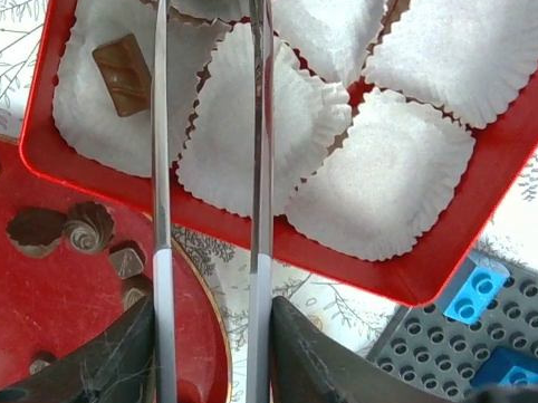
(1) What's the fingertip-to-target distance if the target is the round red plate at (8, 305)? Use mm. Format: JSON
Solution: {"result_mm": 200}
